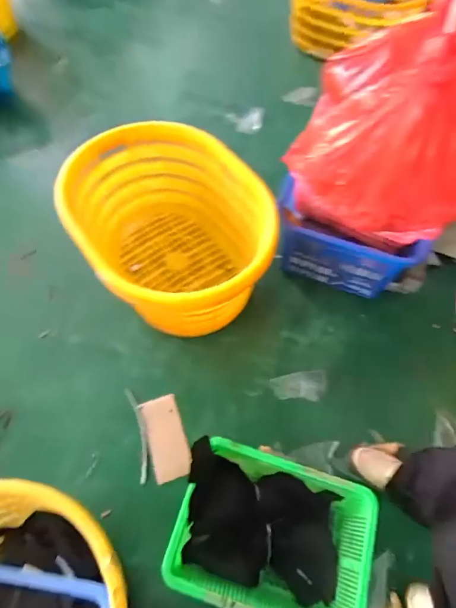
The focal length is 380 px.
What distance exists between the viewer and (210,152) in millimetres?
1141

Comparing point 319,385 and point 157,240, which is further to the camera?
point 157,240

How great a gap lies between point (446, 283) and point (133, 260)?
1015 millimetres

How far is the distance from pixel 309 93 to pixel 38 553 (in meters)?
2.026

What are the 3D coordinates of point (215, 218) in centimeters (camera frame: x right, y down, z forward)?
(-4.1, -28.5, 128.3)

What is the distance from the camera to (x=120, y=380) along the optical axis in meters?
1.092

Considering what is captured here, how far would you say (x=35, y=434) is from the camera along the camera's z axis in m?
1.047

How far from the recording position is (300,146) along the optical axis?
0.802 m

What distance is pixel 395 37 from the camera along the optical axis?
0.792m

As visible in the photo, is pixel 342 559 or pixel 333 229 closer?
pixel 342 559

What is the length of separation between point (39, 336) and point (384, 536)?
104.1cm

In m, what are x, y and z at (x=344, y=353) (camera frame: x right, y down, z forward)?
(0.367, 0.156, 1.209)

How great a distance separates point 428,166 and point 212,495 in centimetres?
79.3

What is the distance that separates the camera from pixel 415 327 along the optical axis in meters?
1.208

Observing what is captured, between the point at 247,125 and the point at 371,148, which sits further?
the point at 247,125

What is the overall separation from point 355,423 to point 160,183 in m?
0.991

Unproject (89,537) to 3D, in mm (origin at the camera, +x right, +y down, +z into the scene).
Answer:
(-234, 395, 649)

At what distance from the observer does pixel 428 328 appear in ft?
3.967

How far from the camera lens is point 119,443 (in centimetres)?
101.1

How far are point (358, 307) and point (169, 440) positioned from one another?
706 mm

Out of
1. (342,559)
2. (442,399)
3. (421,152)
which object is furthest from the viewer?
(442,399)

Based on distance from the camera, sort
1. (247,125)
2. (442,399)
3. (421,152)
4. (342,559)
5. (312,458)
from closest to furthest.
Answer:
(421,152), (342,559), (312,458), (442,399), (247,125)

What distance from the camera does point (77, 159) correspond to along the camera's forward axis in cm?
117.3
